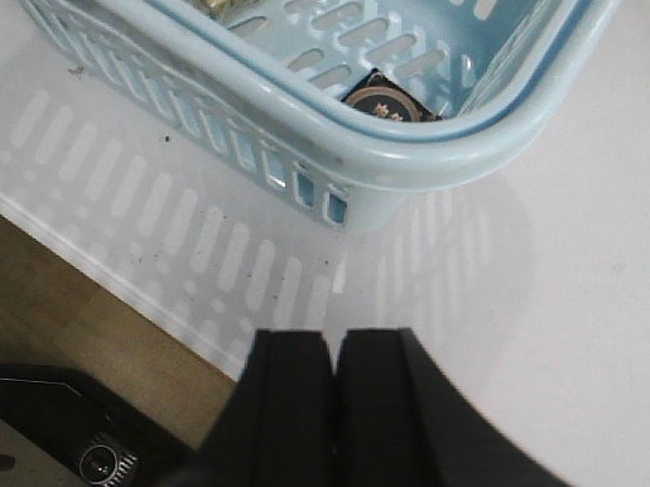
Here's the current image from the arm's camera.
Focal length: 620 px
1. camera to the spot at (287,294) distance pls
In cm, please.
36.6 cm
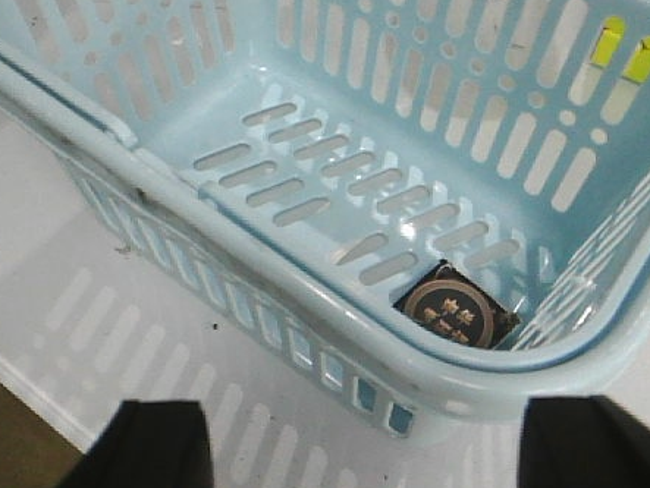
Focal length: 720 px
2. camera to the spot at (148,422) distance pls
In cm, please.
10.7 cm
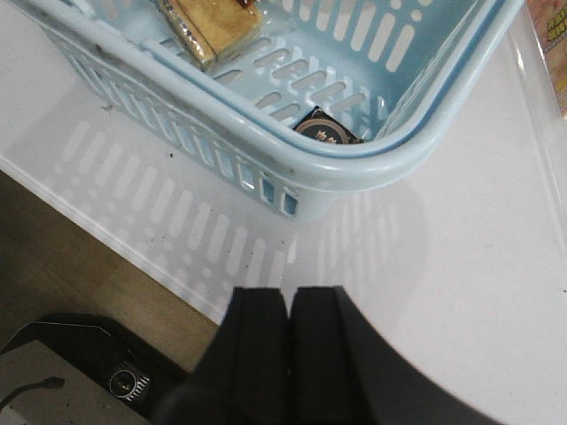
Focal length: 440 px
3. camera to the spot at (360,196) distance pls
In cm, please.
39.0 cm
